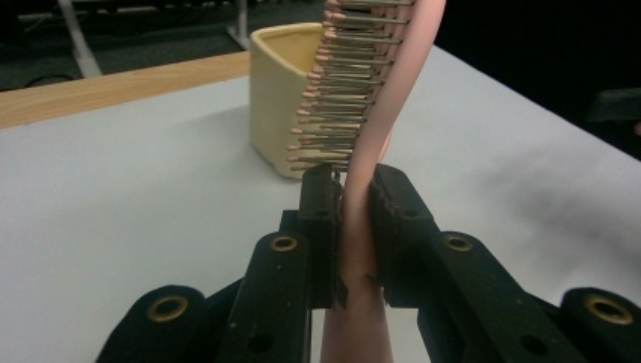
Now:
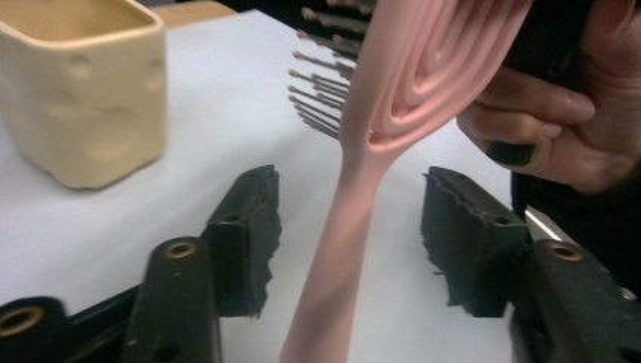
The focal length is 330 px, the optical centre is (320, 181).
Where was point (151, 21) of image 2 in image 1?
hidden
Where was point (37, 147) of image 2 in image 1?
[270, 143]
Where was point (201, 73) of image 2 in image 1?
hidden
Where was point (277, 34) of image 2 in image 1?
[439, 61]
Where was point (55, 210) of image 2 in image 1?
[271, 191]
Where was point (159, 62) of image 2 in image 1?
hidden
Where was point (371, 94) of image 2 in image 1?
moved
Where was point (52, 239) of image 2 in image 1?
[270, 211]
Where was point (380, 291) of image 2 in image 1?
hidden
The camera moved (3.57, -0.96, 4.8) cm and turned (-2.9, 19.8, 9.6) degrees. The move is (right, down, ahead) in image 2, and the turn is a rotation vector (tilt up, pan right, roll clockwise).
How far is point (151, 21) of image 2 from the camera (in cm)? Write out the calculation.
In image 1: hidden, so can't triangulate
Estimated depth: about 21.0 cm
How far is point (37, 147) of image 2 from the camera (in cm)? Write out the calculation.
In image 1: (270, 143)
Lens distortion: small
With the camera's turn undone = (270, 143) rotated by (2.9, -19.8, -9.6) degrees = (133, 140)
Parallax in x = 133 - 37 = 96 px
Pixels from centre = 133 - 320 = -187 px
Depth = (focal length * move right - pixels from centre * move ahead) / parallax = (330 * 3.57 - (-187) * 4.8) / 96 = (1178.1 - (-897.6)) / 96 = 2075.7 / 96 = 21.6 cm
